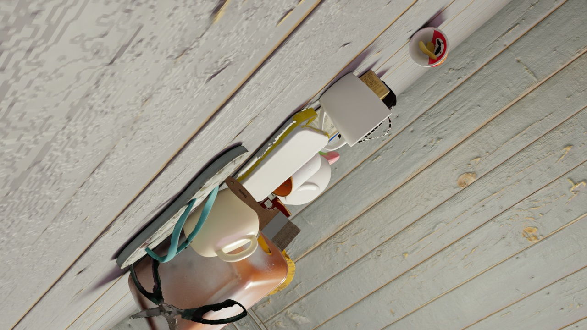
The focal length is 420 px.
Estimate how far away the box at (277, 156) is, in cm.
68.0
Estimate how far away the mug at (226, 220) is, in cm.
67.4
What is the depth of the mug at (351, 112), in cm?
65.3
